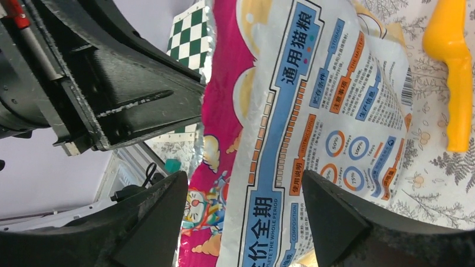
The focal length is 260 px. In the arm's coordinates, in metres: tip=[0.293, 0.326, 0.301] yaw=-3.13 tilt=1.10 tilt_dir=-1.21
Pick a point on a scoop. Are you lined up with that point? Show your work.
Scoop: pixel (444, 40)
Spot straight below the gripper: (269, 175)
Offset right in the image: about 0.122 m
Offset up in the image: about 0.158 m
Image right, in the arm's axes = (cos(yaw), sin(yaw)) = (cos(-3.13), sin(-3.13)) = (-1.000, -0.012)
Image up, in the arm's axes = (-sin(yaw), cos(yaw)) = (0.012, -1.000)
Move = offset right * image right + offset up * image up = 0.122 * (-1.000, -0.012) + 0.158 * (0.012, -1.000) = (-0.120, -0.159) m
Target = tip + move = (0.293, 0.326) + (-0.120, -0.159) = (0.173, 0.167) m
Length of the move = sqrt((-0.120)^2 + (-0.159)^2) = 0.199 m
Lined up (within 0.02 m)? 0.199 >= 0.02, so no
